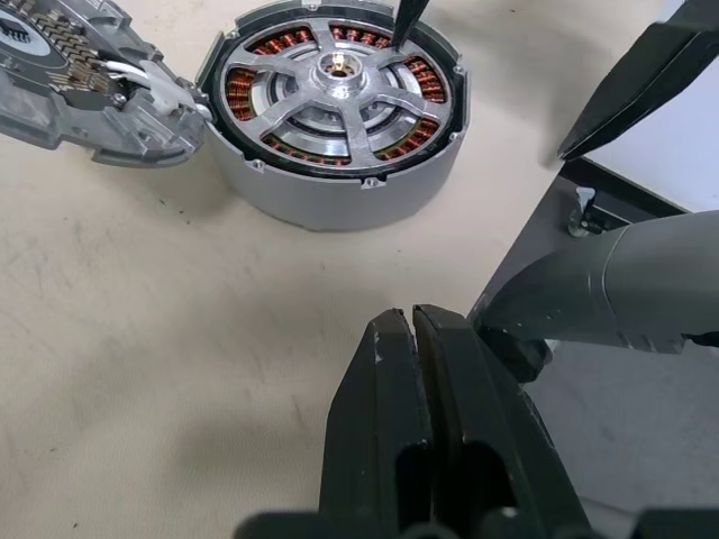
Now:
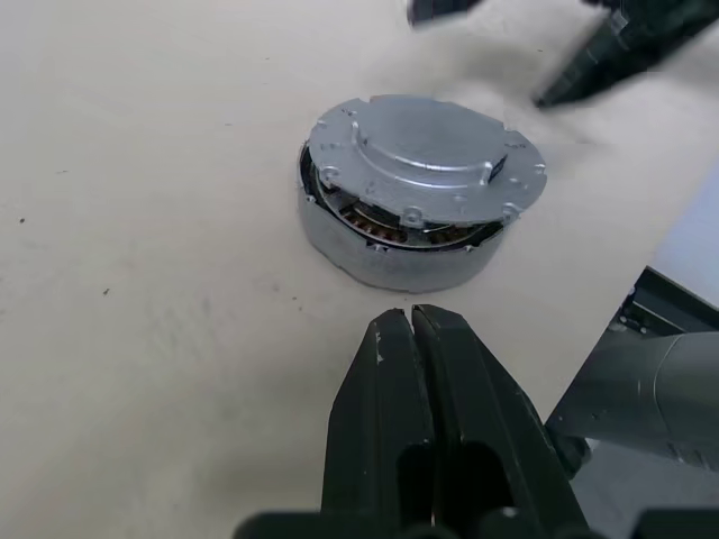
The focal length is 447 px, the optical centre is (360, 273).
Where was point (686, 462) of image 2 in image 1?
[636, 347]
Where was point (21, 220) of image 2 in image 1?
out of view
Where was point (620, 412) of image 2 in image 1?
[573, 310]
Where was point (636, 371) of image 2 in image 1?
[586, 268]
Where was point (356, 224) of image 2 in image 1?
moved
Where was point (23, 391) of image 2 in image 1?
out of view
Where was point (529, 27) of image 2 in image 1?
out of view
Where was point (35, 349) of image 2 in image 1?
out of view
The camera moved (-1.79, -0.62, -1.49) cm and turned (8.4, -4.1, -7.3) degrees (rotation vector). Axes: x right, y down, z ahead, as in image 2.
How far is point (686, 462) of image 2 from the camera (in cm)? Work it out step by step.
Same point in image 1: (636, 347)
Lens distortion: small
With the camera's turn undone = (636, 347) rotated by (-8.4, 4.1, 7.3) degrees = (678, 463)
Shift in x = 678 - 686 = -8 px, too small to triangulate
Depth ≈ 31.2 cm
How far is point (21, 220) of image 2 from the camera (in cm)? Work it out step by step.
Same point in image 1: out of view, so can't triangulate
Depth ≈ 16.9 cm
